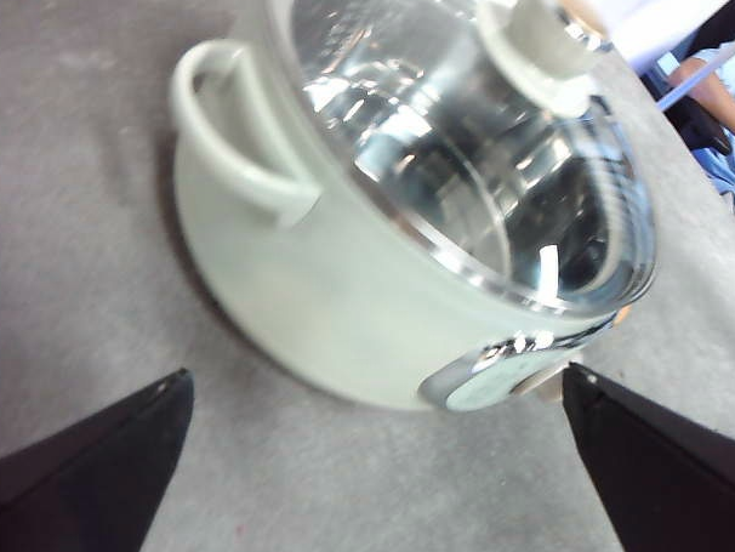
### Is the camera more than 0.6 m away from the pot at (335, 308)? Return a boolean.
False

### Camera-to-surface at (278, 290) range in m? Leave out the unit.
0.239

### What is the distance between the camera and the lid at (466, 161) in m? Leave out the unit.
0.393

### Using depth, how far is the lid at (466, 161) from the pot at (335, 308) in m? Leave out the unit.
0.207

